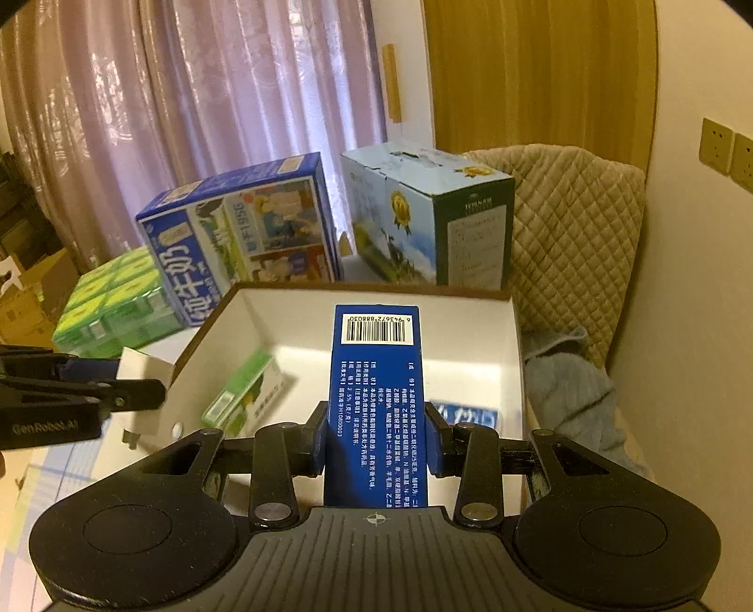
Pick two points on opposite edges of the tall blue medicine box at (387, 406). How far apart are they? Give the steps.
Physical span ≈ 3.4 cm
Edges: (329, 406), (424, 406)
Span in the image = 424 - 329 = 95 px
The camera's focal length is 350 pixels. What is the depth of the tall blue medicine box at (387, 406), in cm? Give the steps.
Distance from the camera = focal length × physical span / span in the image = 350 × 3.4 / 95 = 12.5 cm
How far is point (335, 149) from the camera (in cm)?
125.4
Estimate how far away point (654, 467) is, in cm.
62.6
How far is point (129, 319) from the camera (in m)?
0.496
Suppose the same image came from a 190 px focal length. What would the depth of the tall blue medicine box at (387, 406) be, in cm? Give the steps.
Distance from the camera = focal length × physical span / span in the image = 190 × 3.4 / 95 = 6.8 cm
